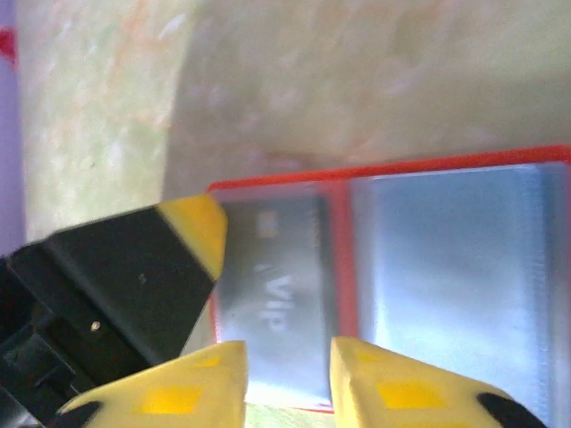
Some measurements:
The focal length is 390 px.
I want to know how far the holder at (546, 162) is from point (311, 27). roughly 10.7 centimeters
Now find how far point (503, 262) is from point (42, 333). Roughly 14.5 centimeters in a straight line.
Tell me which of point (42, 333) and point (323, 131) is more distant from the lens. That would be point (323, 131).
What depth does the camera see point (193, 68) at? Maybe 22.0 centimeters.
